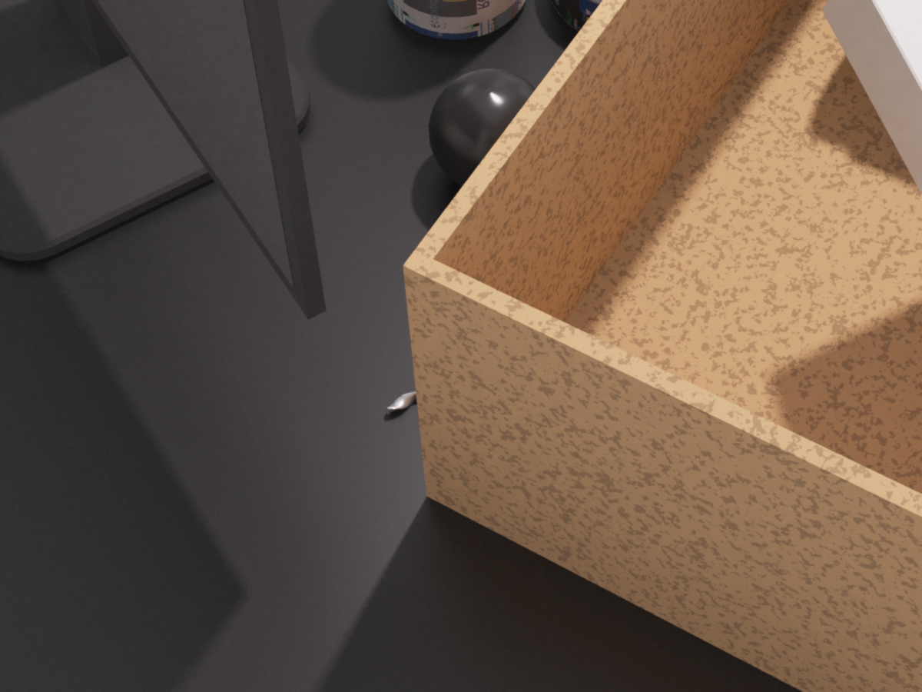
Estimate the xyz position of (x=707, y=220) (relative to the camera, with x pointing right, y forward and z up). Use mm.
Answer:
(113, 1030, 57)

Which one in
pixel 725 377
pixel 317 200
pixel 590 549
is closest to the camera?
pixel 590 549

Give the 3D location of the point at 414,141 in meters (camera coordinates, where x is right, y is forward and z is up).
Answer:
(-0.022, 1.066, 0.097)

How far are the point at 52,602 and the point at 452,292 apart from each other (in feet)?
0.803

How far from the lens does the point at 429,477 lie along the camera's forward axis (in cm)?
94.4

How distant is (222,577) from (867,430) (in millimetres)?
282

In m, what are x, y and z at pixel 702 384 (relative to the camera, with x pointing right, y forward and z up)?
(0.105, 0.981, -0.017)

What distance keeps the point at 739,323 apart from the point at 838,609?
19.7 cm

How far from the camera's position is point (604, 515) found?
2.892 ft

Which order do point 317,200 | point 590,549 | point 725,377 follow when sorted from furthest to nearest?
point 317,200
point 725,377
point 590,549

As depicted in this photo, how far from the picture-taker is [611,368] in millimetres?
792

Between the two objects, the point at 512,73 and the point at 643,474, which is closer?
the point at 643,474

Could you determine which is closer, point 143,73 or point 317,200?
point 143,73

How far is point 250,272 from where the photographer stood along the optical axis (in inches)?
40.45

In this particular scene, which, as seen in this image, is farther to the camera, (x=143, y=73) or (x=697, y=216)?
(x=697, y=216)

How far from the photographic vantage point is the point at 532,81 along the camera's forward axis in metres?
1.083

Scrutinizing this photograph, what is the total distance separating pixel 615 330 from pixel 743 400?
6.6 cm

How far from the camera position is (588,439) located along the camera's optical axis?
0.841m

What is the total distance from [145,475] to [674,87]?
0.287m

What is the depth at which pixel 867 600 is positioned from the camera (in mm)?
817

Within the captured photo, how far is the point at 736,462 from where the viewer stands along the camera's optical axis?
0.793m

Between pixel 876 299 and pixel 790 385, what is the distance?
61mm

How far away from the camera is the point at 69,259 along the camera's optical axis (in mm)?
1035
